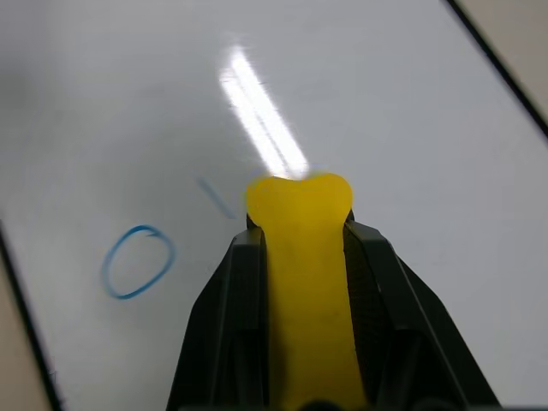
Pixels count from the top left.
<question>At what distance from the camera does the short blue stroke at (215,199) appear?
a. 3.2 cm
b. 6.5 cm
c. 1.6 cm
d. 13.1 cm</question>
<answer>d</answer>
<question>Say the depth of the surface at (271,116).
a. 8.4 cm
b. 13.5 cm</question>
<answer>b</answer>
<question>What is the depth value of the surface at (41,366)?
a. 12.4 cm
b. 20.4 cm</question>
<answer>a</answer>
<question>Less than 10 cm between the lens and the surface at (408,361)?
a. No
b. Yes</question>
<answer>b</answer>
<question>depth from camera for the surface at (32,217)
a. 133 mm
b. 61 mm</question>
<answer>a</answer>
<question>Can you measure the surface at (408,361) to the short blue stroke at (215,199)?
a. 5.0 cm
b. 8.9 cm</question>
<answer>b</answer>
